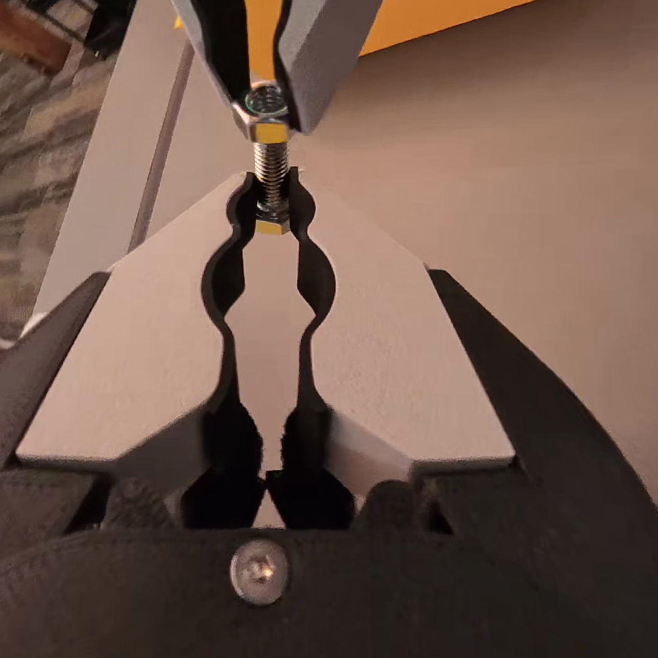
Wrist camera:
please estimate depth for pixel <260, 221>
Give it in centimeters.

14.0 centimeters

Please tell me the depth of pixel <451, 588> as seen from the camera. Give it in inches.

2.2 inches

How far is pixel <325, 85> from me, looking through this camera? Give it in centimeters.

10.1 centimeters

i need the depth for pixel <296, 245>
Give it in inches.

14.1 inches

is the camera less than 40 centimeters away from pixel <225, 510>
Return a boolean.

True

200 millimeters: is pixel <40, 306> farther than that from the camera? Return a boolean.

True

